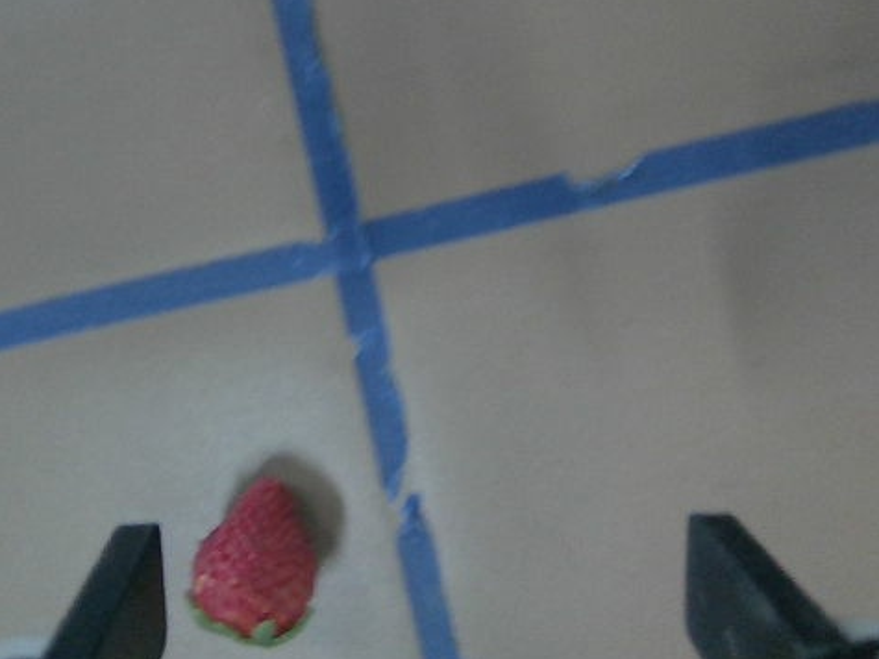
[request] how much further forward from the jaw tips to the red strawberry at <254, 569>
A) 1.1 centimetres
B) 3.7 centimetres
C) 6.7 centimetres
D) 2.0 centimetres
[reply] B
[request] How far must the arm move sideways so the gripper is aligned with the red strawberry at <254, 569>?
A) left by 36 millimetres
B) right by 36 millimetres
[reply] A
